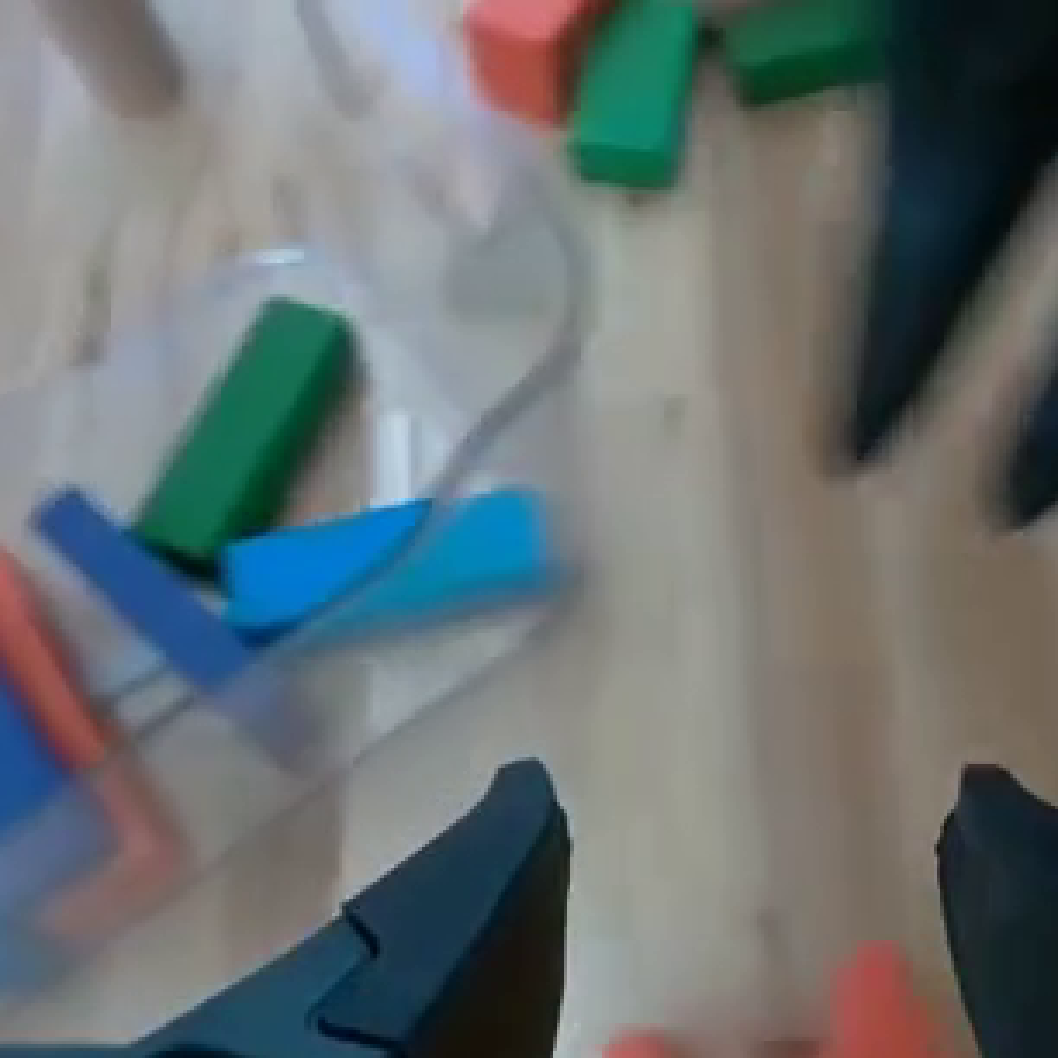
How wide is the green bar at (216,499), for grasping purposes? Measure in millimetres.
Maybe 29 millimetres.
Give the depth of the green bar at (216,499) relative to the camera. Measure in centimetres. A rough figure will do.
The depth is 27 centimetres.
